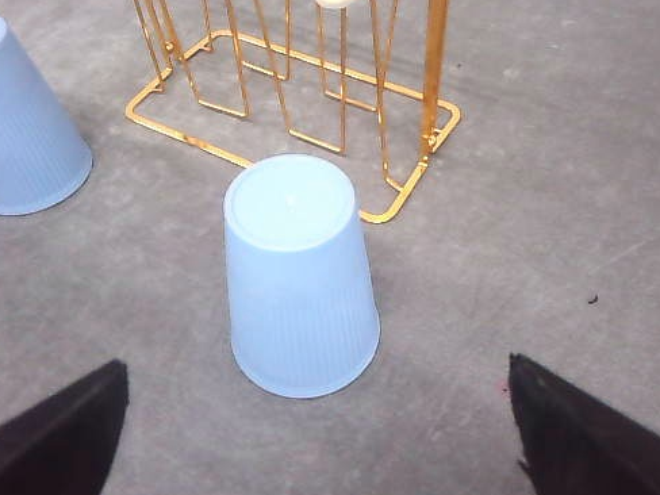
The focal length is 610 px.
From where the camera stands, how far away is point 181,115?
0.458m

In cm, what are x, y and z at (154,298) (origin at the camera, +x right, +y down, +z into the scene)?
(-10.3, 3.0, 35.7)

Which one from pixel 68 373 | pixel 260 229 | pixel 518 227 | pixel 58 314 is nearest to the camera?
pixel 260 229

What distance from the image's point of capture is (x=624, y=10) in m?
0.515

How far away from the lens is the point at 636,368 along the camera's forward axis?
0.320 meters

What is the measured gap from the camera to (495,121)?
0.439 metres

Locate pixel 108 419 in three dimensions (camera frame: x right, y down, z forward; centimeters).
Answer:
(-4.1, 3.2, 11.3)

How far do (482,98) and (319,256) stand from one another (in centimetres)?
26.1

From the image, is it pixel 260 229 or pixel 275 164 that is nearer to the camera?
pixel 260 229

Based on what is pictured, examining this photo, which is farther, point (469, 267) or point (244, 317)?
point (469, 267)

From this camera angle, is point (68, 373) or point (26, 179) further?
point (26, 179)

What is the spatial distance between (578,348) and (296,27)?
1.149ft

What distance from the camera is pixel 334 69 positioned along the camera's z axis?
0.483 m

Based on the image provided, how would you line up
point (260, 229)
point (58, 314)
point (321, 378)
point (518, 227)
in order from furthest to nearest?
point (518, 227) > point (58, 314) > point (321, 378) > point (260, 229)

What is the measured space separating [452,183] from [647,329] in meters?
0.142

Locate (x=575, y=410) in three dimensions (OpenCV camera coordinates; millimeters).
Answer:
(40, 27, 102)

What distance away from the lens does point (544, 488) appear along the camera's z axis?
113 mm

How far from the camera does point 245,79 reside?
1.582ft

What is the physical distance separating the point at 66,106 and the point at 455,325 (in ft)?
1.110

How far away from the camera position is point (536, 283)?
0.354 m

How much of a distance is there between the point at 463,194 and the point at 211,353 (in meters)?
0.188

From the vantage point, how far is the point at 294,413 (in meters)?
0.312

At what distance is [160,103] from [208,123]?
48mm
